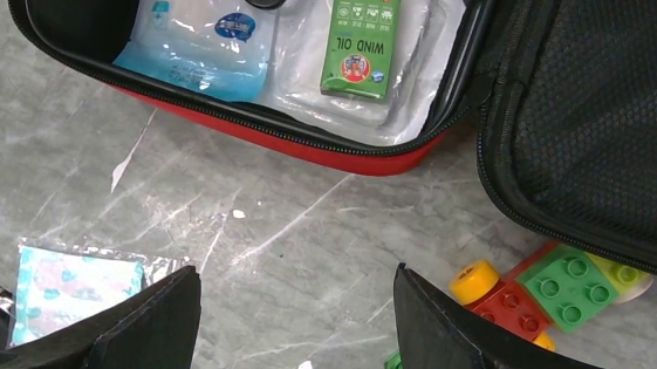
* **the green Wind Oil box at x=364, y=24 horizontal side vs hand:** Right.
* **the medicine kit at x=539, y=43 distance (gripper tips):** 0.130m.
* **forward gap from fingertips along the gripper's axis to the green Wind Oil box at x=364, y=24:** 0.151m.
